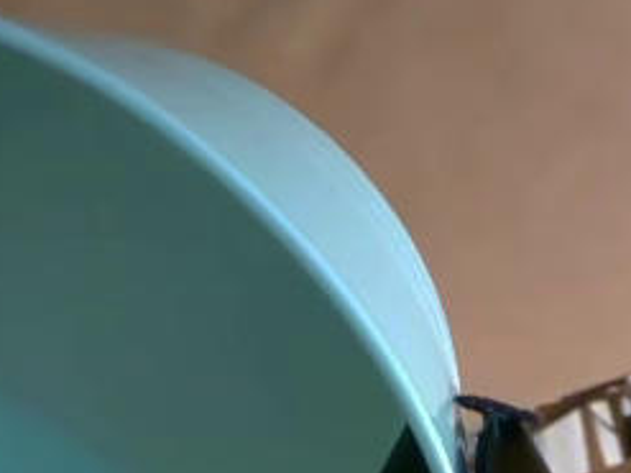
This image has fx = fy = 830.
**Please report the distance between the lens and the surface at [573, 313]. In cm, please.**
40.6 cm.

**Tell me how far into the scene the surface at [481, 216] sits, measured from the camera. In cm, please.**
33.7 cm.

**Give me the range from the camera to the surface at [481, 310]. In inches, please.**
15.8 in.

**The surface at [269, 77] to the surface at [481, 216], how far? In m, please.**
0.112 m.

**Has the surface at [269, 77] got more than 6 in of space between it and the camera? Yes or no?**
Yes.

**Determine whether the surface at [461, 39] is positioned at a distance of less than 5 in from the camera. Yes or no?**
No.

